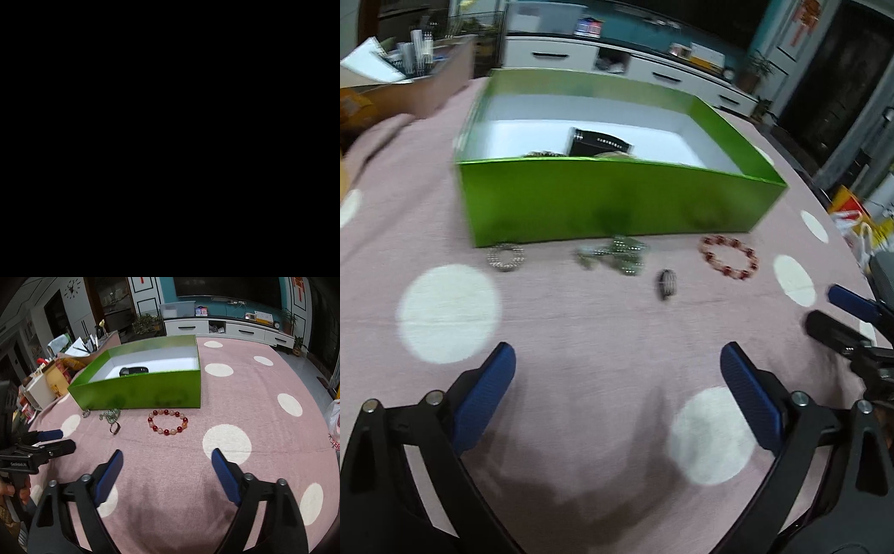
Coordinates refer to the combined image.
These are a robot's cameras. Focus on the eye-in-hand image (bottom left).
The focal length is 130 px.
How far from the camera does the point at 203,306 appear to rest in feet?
4.45

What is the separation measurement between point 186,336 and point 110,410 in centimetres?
26.6

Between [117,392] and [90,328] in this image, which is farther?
[90,328]

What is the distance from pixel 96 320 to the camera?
175.9 centimetres

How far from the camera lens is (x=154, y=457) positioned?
17.4 centimetres

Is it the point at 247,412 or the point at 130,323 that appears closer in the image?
the point at 247,412

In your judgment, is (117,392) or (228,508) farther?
(117,392)

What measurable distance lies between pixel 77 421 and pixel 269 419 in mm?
395

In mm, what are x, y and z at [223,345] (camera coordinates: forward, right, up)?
(404, 206, 261)

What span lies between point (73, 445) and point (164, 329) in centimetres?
201.1

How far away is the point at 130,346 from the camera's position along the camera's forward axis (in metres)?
0.34

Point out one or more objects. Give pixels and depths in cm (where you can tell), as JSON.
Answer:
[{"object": "black wristband", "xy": [133, 370], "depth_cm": 32.6}, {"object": "small dark ring", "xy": [115, 429]}]

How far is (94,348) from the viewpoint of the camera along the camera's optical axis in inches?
17.03

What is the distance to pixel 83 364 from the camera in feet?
1.46

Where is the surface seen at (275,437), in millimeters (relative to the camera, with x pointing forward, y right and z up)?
(153, 170, -34)

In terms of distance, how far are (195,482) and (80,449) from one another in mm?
206

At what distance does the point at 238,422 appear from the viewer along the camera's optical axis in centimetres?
18.7

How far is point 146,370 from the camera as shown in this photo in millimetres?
299
